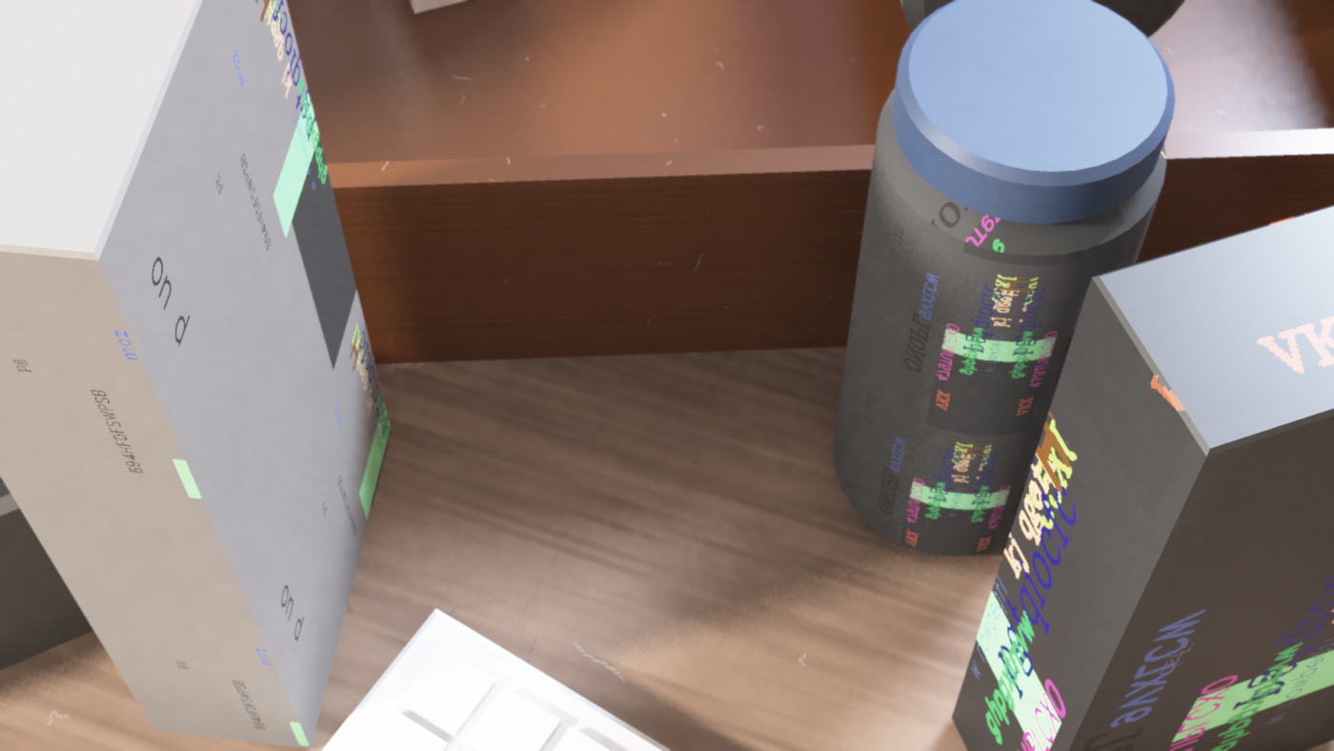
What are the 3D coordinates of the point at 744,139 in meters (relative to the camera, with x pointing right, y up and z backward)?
(0.024, 0.073, -0.531)

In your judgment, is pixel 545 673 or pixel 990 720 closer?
pixel 990 720

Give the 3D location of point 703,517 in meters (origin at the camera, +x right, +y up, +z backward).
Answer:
(0.010, -0.038, -0.457)

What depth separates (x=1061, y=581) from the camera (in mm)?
330

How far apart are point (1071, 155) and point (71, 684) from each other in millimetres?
274

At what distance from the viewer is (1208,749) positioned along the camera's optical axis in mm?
387

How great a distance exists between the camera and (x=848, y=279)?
0.463 m

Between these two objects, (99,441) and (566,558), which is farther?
(566,558)

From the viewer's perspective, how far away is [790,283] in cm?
46.4

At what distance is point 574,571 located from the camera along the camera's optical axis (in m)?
0.447

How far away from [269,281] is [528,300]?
0.402 feet

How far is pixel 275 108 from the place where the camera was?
344 mm

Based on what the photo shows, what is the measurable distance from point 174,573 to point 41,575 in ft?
0.260

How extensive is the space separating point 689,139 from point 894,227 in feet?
0.591

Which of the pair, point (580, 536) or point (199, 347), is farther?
point (580, 536)

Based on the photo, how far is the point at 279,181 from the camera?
0.351 m

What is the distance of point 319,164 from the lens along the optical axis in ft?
1.240
